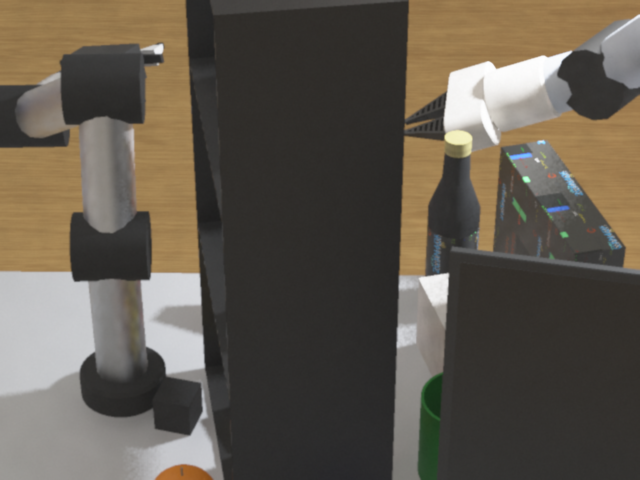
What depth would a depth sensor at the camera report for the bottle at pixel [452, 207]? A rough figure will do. 1.8 metres
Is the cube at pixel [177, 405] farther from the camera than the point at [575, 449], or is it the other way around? The cube at pixel [177, 405]
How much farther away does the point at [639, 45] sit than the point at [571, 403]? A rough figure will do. 0.4 metres
